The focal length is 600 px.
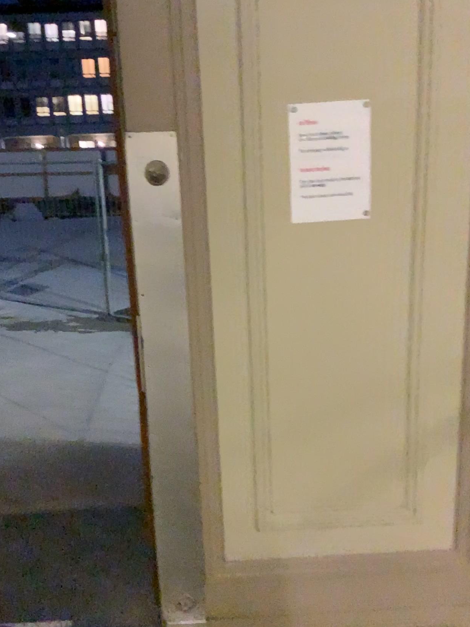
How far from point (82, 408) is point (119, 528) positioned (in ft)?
5.57

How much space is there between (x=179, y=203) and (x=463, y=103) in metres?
0.76

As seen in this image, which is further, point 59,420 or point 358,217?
point 59,420

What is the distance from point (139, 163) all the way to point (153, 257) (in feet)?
0.80

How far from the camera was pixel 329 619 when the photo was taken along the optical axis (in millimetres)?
1861

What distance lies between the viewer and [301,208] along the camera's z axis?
1.59 m

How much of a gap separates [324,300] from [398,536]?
77 cm

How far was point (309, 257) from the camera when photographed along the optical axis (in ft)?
5.33

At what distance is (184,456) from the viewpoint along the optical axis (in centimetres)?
173

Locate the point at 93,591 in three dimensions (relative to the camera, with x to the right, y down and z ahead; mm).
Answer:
(-513, 1005, 2191)

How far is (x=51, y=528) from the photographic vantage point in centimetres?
263

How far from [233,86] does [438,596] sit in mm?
1603

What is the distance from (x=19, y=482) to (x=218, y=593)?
5.33 ft

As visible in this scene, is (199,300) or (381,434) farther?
(381,434)

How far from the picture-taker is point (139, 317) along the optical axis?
166 centimetres

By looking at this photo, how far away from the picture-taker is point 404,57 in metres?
1.51

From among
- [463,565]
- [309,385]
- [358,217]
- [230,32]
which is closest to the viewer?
[230,32]

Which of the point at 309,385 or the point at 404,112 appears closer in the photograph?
the point at 404,112

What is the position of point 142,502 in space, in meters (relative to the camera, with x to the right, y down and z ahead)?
(-0.42, 0.86, 2.75)

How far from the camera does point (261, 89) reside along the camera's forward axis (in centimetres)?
152

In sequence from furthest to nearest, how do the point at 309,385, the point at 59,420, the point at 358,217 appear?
the point at 59,420
the point at 309,385
the point at 358,217

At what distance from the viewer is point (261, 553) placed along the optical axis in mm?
1818

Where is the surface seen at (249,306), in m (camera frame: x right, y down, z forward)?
(0.04, -0.02, 1.65)
